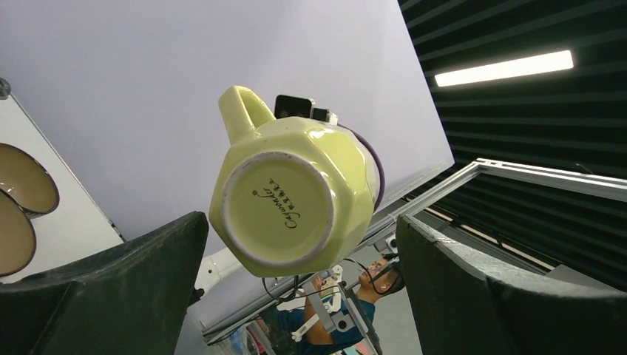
(1) Give your best guess for how wide the yellow mug is.
Solution: 6.6 centimeters
